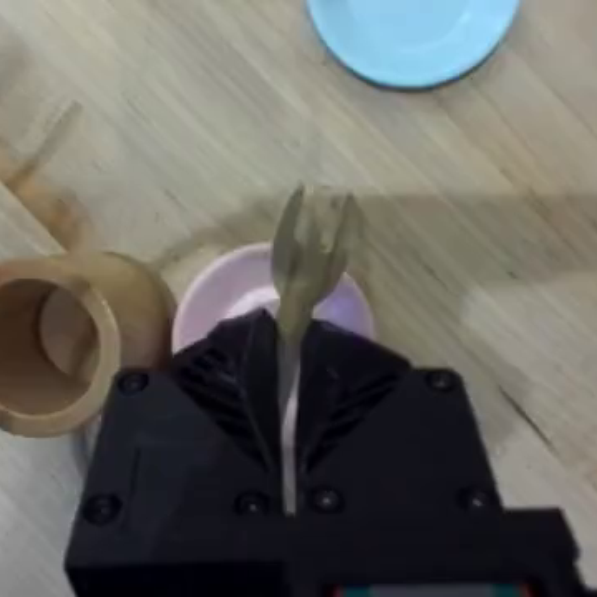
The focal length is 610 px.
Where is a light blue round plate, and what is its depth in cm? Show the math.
Location: (412, 43)
Endpoints: (325, 43), (496, 43)
Size in the image = 496 - 325 = 171 px
Physical size: about 6.2 cm
Distance from the camera = focal length * physical size / size in the image = 610 * 6.2 / 171 = 22.1 cm
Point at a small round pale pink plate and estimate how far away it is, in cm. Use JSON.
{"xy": [231, 289], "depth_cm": 23.8}
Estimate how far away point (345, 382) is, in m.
0.148
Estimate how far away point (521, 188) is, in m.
0.236
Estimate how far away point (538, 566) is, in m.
0.095
